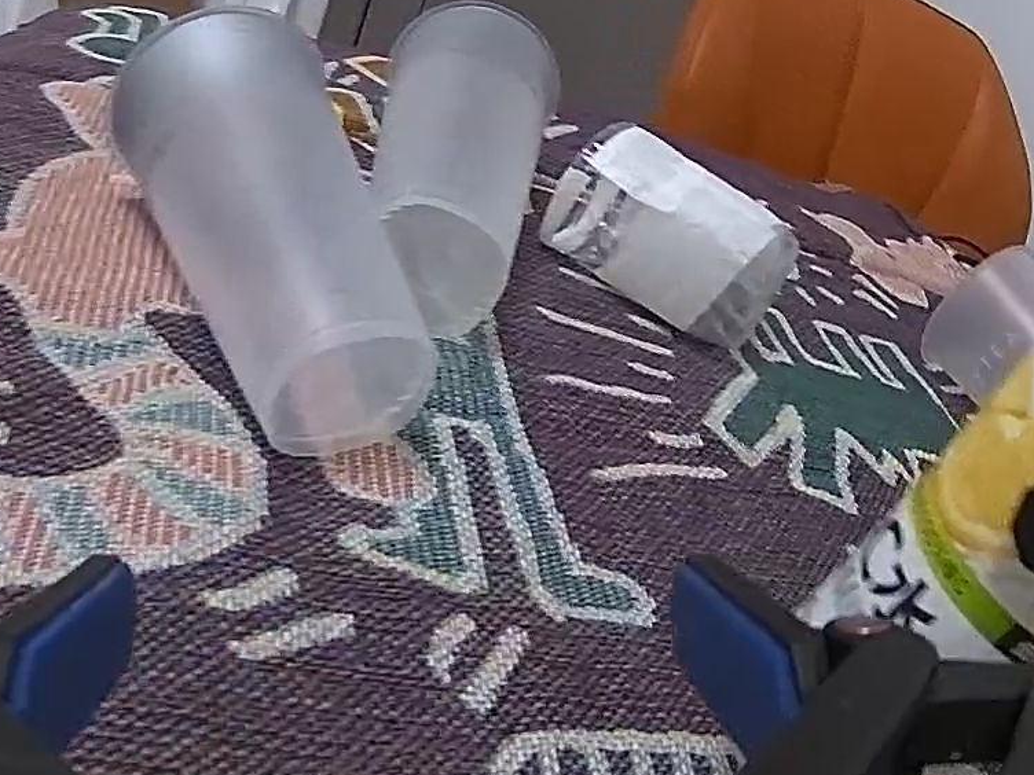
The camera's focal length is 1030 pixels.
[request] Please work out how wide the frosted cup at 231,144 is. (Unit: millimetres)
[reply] around 65mm
